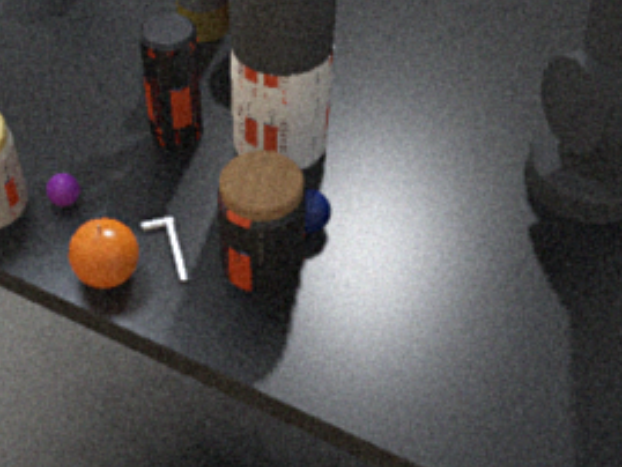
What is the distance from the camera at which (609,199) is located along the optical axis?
893 mm

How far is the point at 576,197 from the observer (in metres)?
0.896

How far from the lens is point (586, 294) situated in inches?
34.10

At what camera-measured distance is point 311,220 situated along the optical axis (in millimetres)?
872

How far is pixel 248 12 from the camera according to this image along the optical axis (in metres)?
0.765
